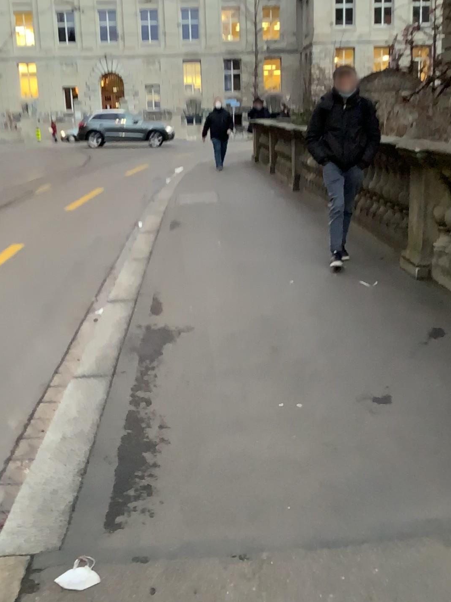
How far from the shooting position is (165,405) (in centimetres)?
343

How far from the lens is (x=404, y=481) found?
2.66 meters

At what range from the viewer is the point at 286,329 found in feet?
14.2

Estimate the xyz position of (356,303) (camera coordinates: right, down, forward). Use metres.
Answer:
(0.91, 0.02, 4.69)

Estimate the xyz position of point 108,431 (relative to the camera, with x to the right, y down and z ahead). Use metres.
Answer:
(-0.56, 0.62, 3.22)

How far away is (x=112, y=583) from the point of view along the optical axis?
7.26ft

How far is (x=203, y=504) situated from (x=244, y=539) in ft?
0.87

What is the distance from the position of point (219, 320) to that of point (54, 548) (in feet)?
7.71

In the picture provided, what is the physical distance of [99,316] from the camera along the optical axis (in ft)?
16.2

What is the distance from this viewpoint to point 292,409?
3322 mm

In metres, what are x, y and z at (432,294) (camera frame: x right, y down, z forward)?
(1.50, -0.05, 4.86)

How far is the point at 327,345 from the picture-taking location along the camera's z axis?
4.06 metres

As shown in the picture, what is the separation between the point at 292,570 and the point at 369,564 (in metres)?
0.25

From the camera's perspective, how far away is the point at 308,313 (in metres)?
4.57

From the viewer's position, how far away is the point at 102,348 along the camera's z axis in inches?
170
